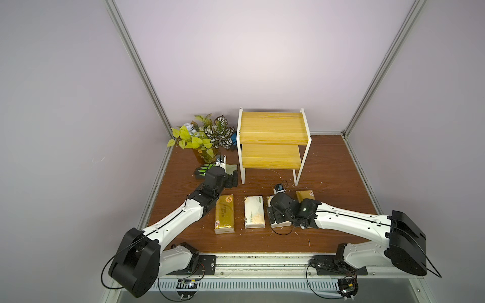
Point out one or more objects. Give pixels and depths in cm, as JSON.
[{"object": "artificial green leafy plant", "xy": [204, 133], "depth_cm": 84.8}]
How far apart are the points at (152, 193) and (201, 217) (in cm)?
57.4
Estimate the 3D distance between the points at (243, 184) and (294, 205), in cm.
41.4
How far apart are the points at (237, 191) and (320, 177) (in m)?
0.466
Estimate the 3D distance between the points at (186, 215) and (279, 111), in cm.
83.3
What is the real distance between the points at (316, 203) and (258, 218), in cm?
32.9
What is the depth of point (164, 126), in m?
1.184
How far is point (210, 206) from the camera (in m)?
0.621
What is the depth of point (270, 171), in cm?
105.0
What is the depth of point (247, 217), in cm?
82.5
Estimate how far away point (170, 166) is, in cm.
109.5
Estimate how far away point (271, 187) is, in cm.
98.3
